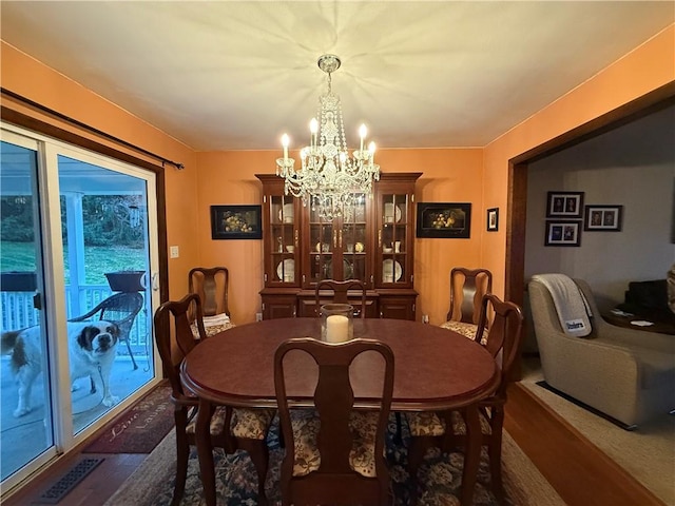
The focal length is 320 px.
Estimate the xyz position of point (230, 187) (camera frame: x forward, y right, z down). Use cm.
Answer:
(368, -125, -77)

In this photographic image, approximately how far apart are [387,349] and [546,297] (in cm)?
241

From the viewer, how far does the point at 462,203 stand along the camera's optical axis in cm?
359

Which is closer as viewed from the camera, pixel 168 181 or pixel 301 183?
pixel 301 183

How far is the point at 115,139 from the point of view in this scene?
236 centimetres

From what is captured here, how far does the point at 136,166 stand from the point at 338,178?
1830 mm

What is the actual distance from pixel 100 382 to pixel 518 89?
12.3 feet

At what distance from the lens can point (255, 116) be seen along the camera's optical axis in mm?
2602

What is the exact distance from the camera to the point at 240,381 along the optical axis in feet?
4.64

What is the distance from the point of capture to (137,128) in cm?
264

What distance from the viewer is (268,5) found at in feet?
4.45

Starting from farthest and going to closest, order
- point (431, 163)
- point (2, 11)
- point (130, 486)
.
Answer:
1. point (431, 163)
2. point (130, 486)
3. point (2, 11)

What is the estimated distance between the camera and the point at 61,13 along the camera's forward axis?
1411 millimetres

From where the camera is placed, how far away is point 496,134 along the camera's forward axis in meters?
3.09

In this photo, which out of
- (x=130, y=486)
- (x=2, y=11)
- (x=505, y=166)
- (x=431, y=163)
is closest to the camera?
(x=2, y=11)

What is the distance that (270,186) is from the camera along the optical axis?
3371 millimetres

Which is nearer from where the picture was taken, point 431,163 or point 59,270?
point 59,270

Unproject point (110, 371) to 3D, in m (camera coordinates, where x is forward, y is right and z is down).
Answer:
(2.57, -1.85, 0.96)

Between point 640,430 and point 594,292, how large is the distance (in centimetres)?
185

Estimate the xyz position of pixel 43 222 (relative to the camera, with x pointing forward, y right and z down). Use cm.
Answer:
(192, -179, -18)

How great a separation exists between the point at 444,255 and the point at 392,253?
25.5 inches

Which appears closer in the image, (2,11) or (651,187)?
(2,11)

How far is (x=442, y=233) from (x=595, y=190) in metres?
1.77
